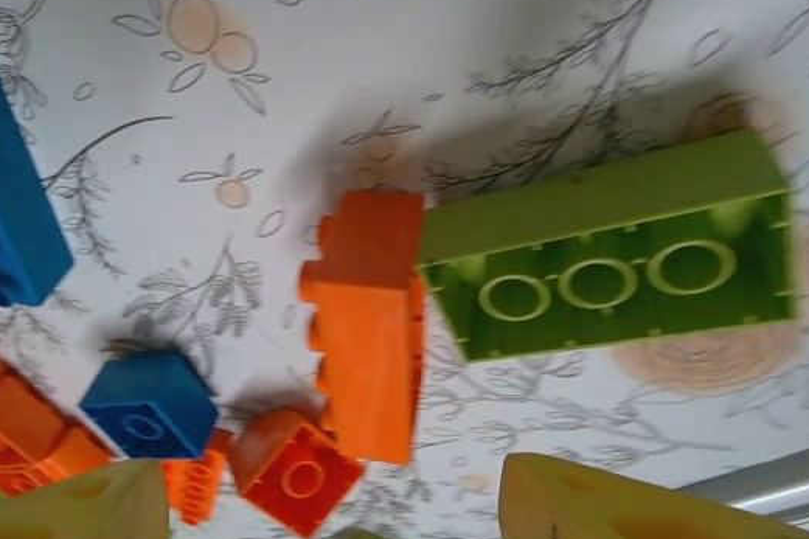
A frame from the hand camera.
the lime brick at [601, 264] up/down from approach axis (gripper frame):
Up by 1.7 centimeters
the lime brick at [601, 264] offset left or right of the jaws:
Right by 5.5 centimeters
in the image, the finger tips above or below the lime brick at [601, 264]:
Below
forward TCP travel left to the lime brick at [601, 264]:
4.0 centimeters
